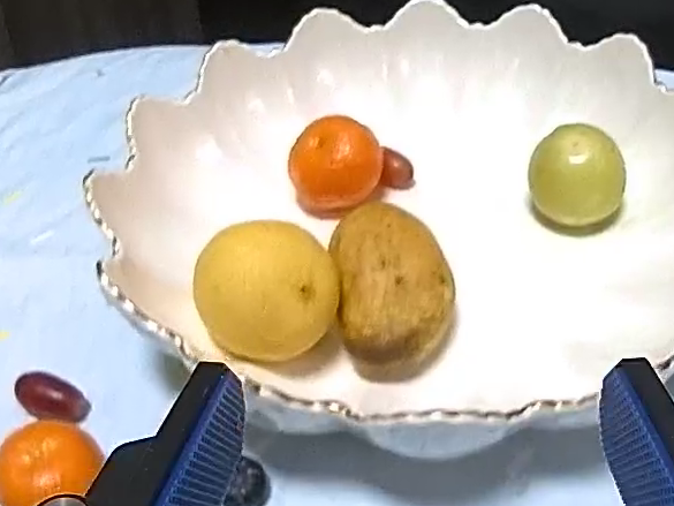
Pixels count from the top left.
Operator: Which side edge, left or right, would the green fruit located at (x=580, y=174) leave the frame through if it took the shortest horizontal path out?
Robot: right
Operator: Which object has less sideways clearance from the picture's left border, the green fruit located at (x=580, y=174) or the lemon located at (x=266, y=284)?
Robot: the lemon
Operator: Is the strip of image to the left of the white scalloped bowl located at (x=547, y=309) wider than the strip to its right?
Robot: yes
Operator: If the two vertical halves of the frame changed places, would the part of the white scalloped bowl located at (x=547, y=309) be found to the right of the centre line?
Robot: no
